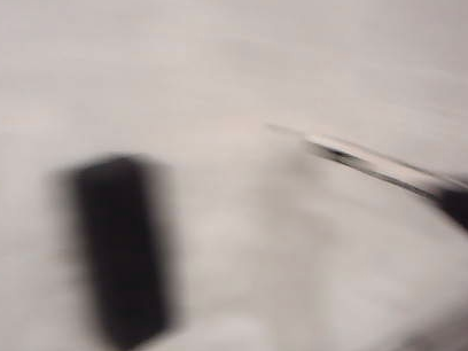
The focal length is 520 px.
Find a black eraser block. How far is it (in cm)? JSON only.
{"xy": [114, 190], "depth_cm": 29.0}
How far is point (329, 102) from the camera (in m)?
0.423
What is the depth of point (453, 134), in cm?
58.2
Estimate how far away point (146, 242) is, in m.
0.317
